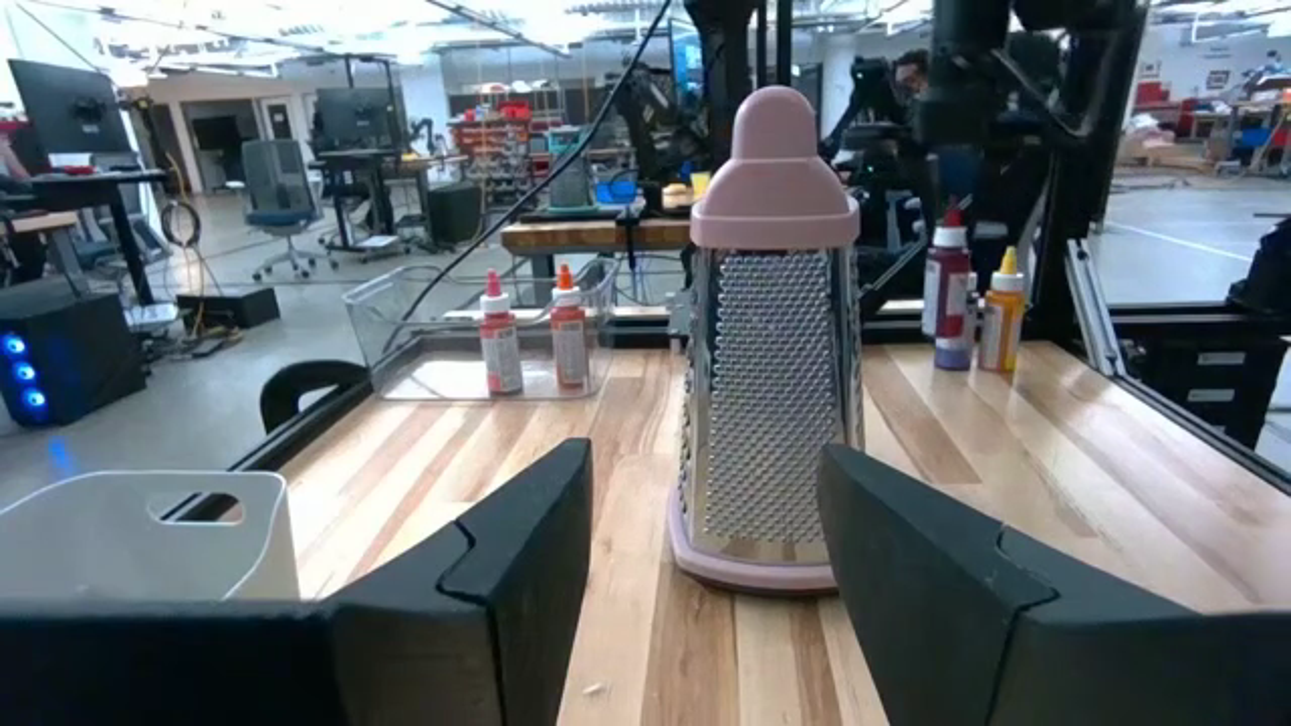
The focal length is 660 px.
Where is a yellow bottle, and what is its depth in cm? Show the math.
Location: (1005, 295)
Edge pixels: (996, 369), (1011, 247)
Apparent span = √((1011 − 996)² + (369 − 247)²) = 123 px
True span ≈ 11.9 cm
Distance = focal length × true span ÷ apparent span = 660 × 11.9 ÷ 123 = 63.9 cm
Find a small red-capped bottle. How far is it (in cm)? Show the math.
Location: (499, 339)
Edge pixels: (490, 269), (506, 393)
Apparent span = √((506 − 490)² + (393 − 269)²) = 125 px
True span ≈ 12.4 cm
Distance = focal length × true span ÷ apparent span = 660 × 12.4 ÷ 125 = 65.5 cm
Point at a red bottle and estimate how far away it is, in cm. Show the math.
Location: (949, 269)
Edge pixels: (941, 335), (955, 202)
Apparent span = √((955 − 941)² + (335 − 202)²) = 134 px
True span ≈ 12.7 cm
Distance = focal length × true span ÷ apparent span = 660 × 12.7 ÷ 134 = 62.6 cm
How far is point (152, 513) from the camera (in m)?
0.368
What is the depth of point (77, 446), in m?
2.325
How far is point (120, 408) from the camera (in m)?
2.664
